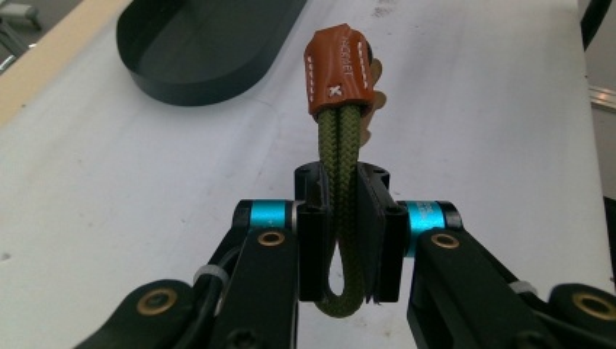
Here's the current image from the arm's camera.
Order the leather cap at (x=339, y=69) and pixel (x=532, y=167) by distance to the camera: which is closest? The leather cap at (x=339, y=69) is nearer the lens.
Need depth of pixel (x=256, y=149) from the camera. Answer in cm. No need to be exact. It's about 27 cm away.
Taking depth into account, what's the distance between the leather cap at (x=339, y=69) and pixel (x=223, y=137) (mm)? Best guess: 201 mm.
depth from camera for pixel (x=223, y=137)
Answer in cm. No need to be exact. The camera is 28 cm from pixel (x=223, y=137).
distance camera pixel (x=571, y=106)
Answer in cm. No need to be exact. 29 cm from the camera.
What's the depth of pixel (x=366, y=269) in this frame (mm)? Approximately 81 mm.
